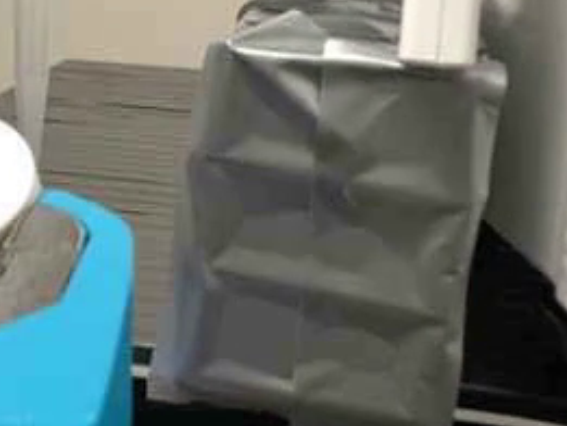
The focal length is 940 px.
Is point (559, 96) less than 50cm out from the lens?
yes
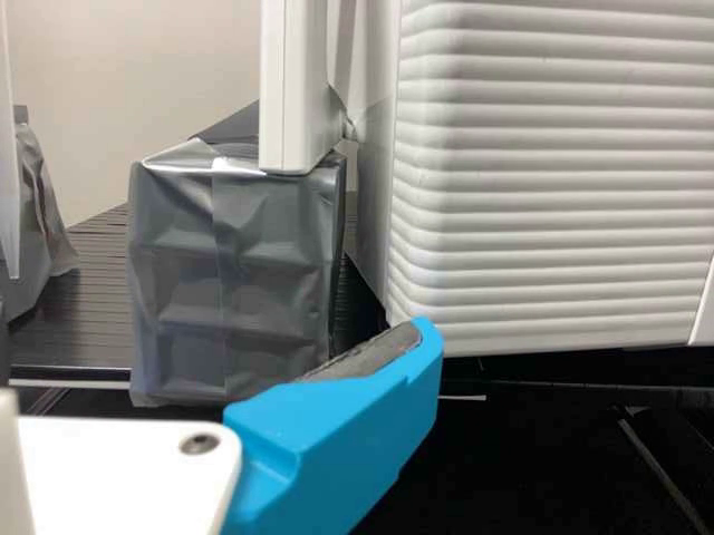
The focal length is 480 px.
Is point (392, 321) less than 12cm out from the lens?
no
